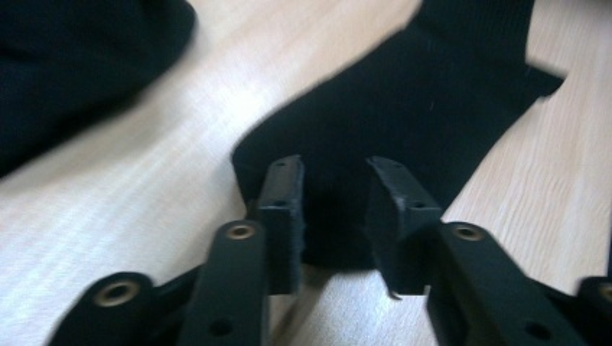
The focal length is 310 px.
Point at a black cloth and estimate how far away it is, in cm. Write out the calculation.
Position in the image: (419, 107)
Edges: (357, 62), (459, 191)
Apparent size = √((459 - 357)² + (191 - 62)²) = 164 px
True size ≈ 8.3 cm
Distance from the camera = focal length · true size / apparent size = 310 · 8.3 / 164 = 15.7 cm
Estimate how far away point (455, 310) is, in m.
0.060
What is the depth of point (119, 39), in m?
0.116
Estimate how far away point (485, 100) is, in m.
0.168
